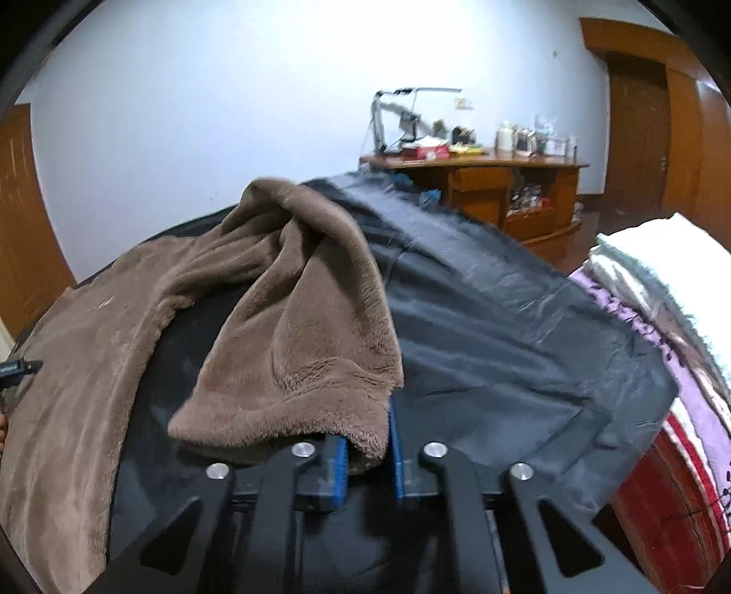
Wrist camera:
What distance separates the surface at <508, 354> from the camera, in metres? 0.147 m, roughly.
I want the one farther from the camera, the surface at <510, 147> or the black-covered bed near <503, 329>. The surface at <510, 147>, by depth.
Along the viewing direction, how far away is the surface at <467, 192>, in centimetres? 140.7 cm.
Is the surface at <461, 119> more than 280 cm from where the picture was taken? No
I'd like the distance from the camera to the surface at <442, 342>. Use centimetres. 16.1 cm, roughly.
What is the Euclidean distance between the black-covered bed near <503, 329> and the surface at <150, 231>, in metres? ~1.950 m
